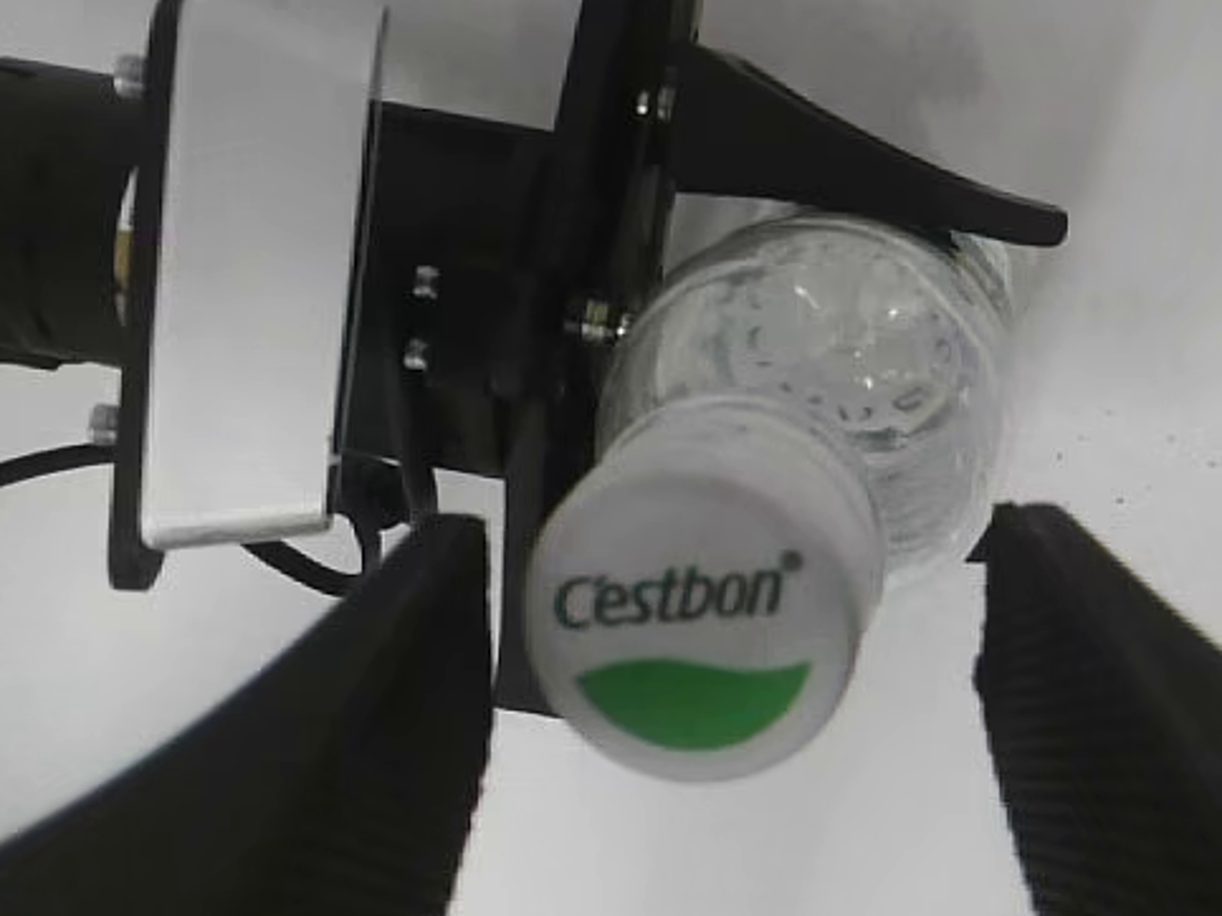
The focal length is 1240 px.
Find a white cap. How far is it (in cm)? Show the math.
Position in the image: (704, 583)
Edge pixels: (589, 737), (834, 447)
Apparent size = sqrt((834 - 589)^2 + (737 - 447)^2) = 380 px
True size: about 2.6 cm
Distance = focal length * true size / apparent size = 1240 * 2.6 / 380 = 8.5 cm
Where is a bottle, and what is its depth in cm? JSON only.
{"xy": [727, 525], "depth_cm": 7.9}
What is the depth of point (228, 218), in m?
0.103
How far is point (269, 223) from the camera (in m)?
0.103
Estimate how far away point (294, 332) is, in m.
0.106
